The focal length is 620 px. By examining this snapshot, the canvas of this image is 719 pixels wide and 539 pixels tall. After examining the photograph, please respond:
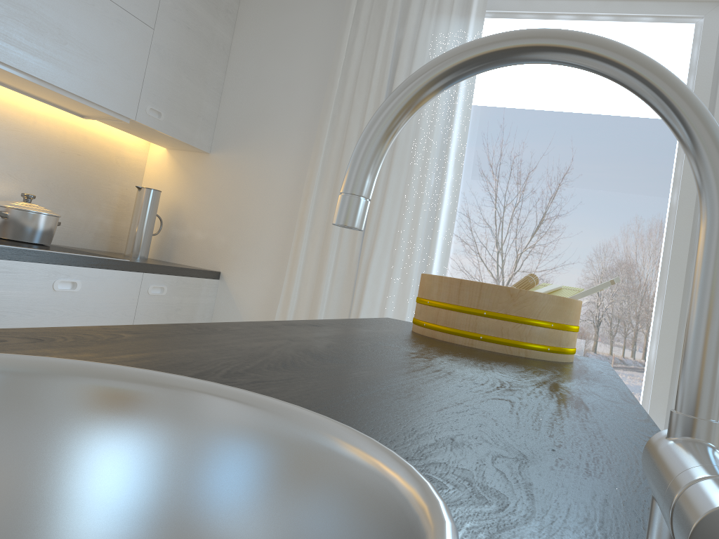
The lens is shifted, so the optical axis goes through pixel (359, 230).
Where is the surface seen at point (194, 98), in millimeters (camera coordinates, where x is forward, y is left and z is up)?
(3095, 820, 656)

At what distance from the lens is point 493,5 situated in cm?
295

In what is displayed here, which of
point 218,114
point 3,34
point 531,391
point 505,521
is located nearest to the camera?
point 505,521

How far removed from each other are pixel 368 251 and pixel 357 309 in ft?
0.87

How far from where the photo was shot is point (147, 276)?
263 centimetres

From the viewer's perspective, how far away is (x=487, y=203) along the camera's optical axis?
9.44ft

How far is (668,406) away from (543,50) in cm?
273

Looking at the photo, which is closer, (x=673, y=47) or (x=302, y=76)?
(x=673, y=47)

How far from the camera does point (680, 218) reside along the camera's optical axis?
258 centimetres

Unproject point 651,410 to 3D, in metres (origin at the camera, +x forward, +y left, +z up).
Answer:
(2.52, -1.19, -0.73)

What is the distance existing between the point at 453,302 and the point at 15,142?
7.09 ft

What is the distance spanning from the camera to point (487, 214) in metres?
2.87

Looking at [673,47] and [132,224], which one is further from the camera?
[132,224]

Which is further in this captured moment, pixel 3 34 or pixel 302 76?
pixel 302 76

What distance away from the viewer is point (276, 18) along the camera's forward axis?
325 cm

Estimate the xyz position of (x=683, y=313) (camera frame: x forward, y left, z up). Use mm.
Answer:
(2580, -1345, -345)

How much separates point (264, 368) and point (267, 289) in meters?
2.50

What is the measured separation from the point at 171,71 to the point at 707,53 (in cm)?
236

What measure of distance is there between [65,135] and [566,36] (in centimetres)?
301

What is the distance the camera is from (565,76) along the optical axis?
283cm

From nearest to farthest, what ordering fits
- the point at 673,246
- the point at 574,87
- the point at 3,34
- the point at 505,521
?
the point at 505,521
the point at 3,34
the point at 673,246
the point at 574,87

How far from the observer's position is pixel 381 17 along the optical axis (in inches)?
118

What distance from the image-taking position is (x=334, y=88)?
3.01 m
